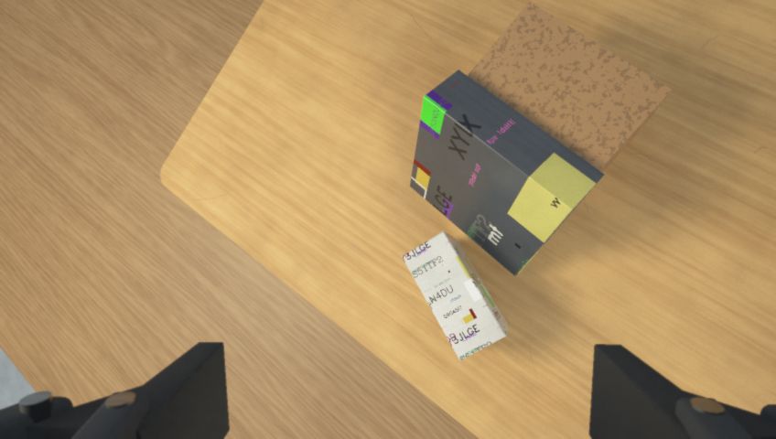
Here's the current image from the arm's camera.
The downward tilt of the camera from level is 72 degrees.
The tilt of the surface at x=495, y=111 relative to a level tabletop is 27 degrees.
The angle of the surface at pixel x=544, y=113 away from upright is 90 degrees.
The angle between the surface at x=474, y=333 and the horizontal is 0 degrees.
